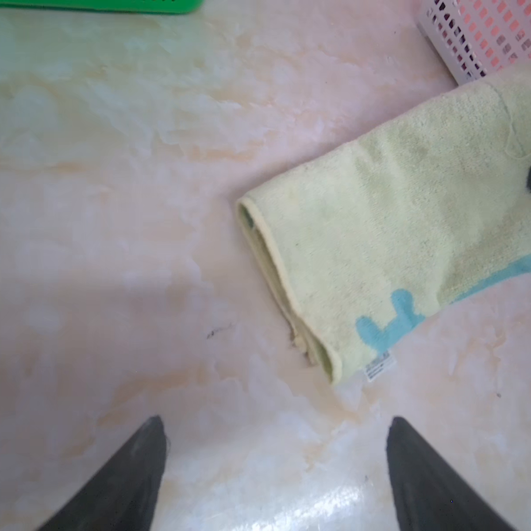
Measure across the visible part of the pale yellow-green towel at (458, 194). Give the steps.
Actual span ≈ 12.7 cm
Edge pixels: (416, 107), (499, 279)
Apparent span = sqrt((499 - 416)^2 + (279 - 107)^2) = 191 px
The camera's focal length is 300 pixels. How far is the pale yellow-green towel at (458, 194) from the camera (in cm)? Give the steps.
Distance from the camera = focal length * actual span / apparent span = 300 * 12.7 / 191 = 19.9 cm
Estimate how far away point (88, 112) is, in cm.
19.4
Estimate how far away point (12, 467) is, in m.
0.135
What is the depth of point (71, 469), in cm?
14.1
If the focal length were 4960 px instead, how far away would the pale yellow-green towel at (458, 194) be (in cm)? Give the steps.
Distance from the camera = focal length * actual span / apparent span = 4960 * 12.7 / 191 = 329.8 cm
